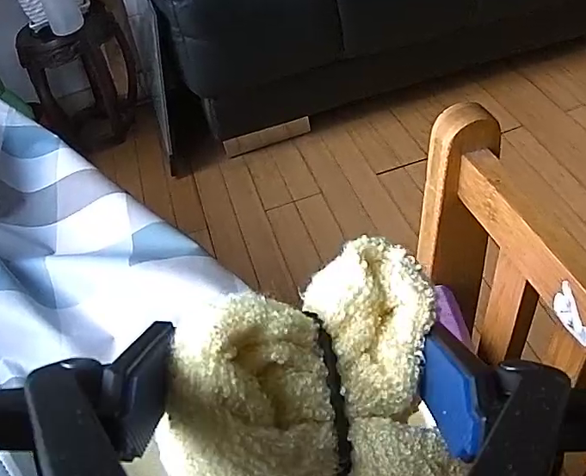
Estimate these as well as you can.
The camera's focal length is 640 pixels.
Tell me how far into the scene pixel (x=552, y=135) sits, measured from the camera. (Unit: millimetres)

I'd estimate 1018 millimetres.

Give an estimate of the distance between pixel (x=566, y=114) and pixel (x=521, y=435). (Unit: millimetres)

~1111 millimetres

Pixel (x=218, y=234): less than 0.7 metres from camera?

No

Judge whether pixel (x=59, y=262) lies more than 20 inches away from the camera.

No

